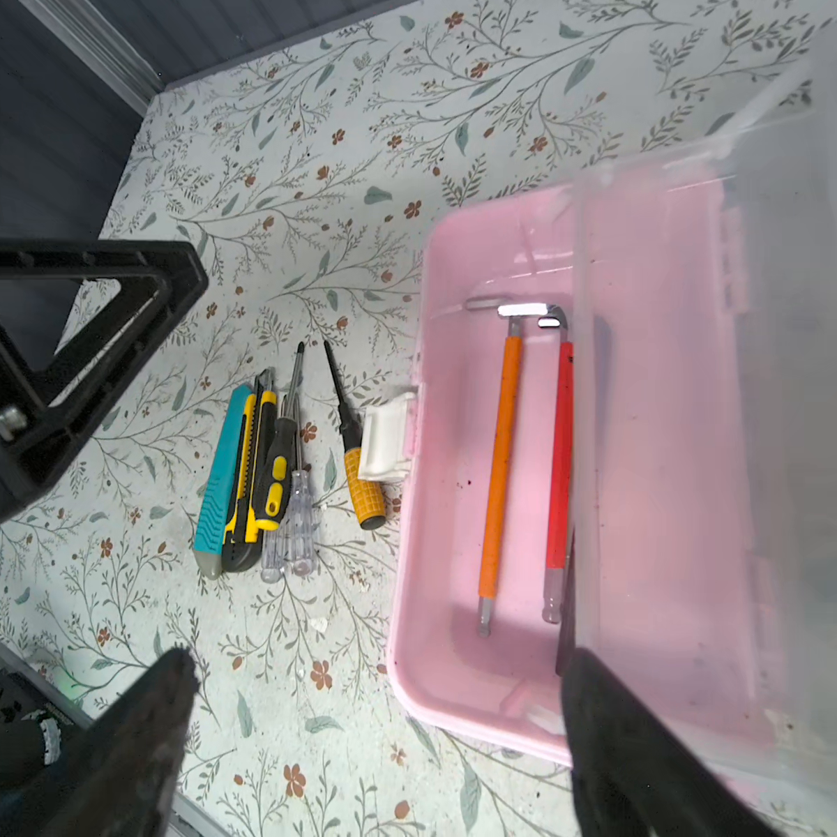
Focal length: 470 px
Hit the red hex key seen at (558, 464) from its left side, as seen in the image: would it move toward the picture's middle? -> No.
Relative to the red hex key seen at (558, 464), is steering to the left a move away from or toward it? -> Away from.
